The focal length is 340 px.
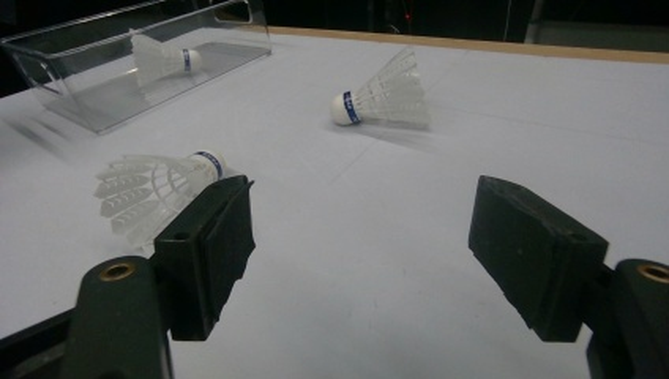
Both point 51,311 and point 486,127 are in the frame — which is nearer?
point 51,311

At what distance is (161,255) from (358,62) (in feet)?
1.264

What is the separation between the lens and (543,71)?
12.90 inches

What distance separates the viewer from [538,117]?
0.872 feet

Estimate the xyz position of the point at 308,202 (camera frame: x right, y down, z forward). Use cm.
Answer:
(-1.6, 0.8, 21.9)

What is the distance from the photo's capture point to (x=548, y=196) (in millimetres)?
197

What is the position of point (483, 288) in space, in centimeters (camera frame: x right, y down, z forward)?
(6.8, 4.5, 15.6)

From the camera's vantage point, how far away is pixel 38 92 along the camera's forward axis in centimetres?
37.9

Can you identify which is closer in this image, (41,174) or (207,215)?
(207,215)

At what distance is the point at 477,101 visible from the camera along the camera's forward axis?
297 millimetres

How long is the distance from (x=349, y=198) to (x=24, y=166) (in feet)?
0.973

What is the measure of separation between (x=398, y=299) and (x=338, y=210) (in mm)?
69

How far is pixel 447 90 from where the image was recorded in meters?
0.320

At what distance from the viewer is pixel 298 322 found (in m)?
0.154

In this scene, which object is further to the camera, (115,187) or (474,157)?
(474,157)

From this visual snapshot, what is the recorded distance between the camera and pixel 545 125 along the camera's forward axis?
255 mm

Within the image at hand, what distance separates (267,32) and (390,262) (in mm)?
389

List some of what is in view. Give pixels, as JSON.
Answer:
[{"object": "clear plastic tray", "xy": [70, 95]}]
